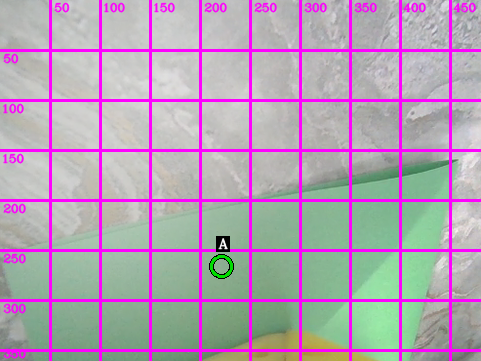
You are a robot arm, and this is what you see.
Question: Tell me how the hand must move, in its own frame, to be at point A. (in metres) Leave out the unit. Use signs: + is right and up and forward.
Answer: (-0.011, 0.031, -0.008)

